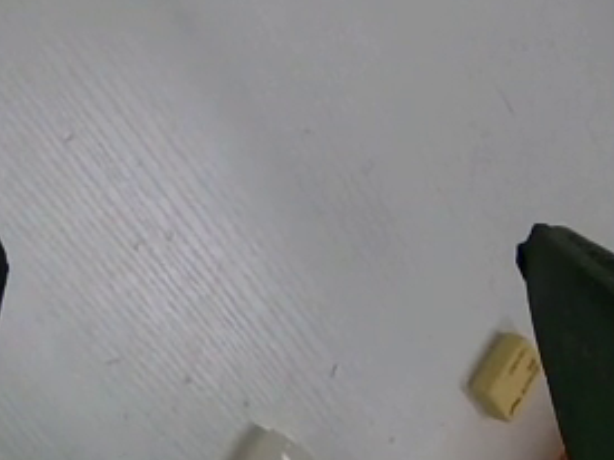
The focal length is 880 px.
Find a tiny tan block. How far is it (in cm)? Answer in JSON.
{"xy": [505, 374], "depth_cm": 37.8}
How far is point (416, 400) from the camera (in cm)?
36.2
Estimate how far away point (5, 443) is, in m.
0.264
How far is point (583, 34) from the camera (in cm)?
43.3
